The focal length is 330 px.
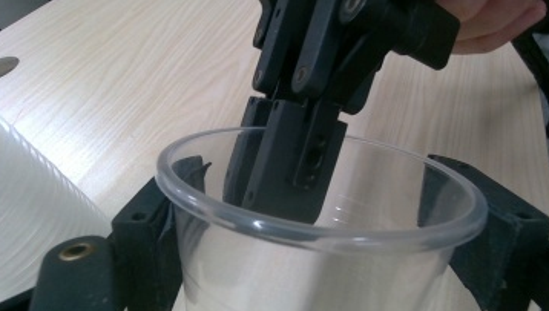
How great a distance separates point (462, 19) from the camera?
115 millimetres

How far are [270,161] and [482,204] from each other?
0.174ft

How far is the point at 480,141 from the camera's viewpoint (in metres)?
0.21

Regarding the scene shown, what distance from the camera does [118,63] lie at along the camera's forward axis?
341 mm

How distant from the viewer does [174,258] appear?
7.7 centimetres

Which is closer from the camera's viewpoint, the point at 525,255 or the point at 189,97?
the point at 525,255

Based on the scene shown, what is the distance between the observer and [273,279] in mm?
60

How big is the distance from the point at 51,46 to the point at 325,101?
0.42 meters

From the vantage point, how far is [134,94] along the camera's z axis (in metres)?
0.30

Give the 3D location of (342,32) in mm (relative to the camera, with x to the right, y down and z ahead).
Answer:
(19, -33, 90)

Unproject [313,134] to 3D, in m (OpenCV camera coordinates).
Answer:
(0.011, -0.006, 0.094)

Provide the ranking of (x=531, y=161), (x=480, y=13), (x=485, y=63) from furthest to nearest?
(x=485, y=63) → (x=531, y=161) → (x=480, y=13)

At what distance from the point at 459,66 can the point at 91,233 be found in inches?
11.08

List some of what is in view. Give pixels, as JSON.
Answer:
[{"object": "clear plastic cup", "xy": [324, 278]}]

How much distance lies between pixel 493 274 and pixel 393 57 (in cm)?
24.5

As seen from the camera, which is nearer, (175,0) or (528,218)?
(528,218)

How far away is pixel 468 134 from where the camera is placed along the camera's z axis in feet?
0.71

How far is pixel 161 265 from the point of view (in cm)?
7.2
